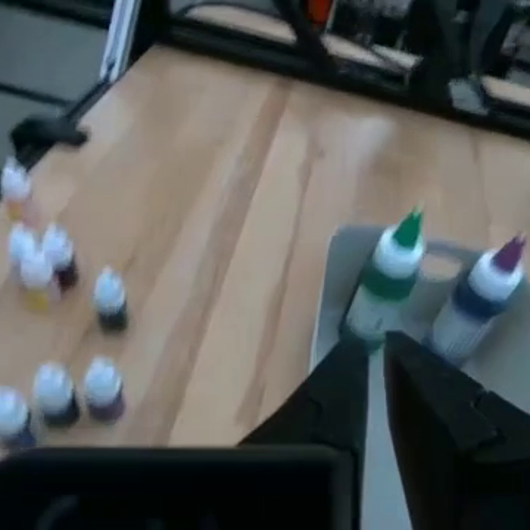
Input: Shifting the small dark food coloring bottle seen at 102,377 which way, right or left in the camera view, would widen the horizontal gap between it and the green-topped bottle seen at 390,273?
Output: Left.
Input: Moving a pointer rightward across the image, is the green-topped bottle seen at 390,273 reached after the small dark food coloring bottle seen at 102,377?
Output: Yes.
